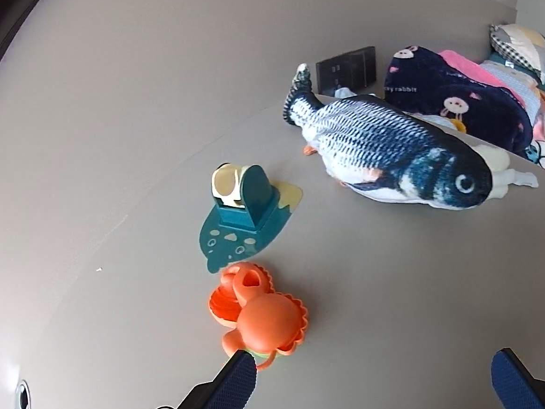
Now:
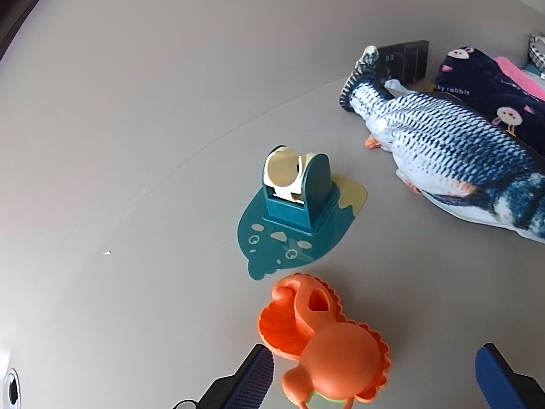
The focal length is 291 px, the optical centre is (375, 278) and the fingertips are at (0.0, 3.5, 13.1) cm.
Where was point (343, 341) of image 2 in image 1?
[268, 307]
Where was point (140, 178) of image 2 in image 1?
[119, 204]
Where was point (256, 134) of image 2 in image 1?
[214, 155]
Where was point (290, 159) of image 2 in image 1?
[231, 173]
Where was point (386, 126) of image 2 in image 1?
[315, 133]
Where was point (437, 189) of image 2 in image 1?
[354, 179]
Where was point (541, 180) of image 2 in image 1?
[440, 153]
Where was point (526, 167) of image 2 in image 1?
[426, 144]
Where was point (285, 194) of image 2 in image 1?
[230, 202]
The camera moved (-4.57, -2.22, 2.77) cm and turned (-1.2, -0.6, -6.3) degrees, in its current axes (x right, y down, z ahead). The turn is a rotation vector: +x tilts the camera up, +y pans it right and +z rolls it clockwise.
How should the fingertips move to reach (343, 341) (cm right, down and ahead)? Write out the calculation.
In image 1: (268, 307)
Lens distortion: too large to triangulate
Depth ≈ 12.7 cm
Right of the camera = (x − centre x) × depth ÷ focal length = (343 − 375) × 12.7 ÷ 291 = -1.4 cm
Down from the camera = (y − centre y) × depth ÷ focal length = (341 − 278) × 12.7 ÷ 291 = 2.7 cm
Offset = (right, down, depth) − fingertips = (-1.4, 2.7, 12.7) − (0.0, 3.5, 13.1) = (-1.4, -0.8, -0.4) cm
Would closing now pinch that exact spot? yes
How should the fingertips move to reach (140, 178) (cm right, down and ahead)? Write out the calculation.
In image 1: (119, 204)
Lens distortion: too large to triangulate
Depth ≈ 19.3 cm
Right of the camera ≈ -22.2 cm
Down from the camera ≈ -9.4 cm
Offset = (right, down, depth) − fingertips = (-22.2, -9.4, 19.3) − (0.0, 3.5, 13.1) = (-22.2, -12.9, 6.2) cm
Would closing now pinch that exact spot? no
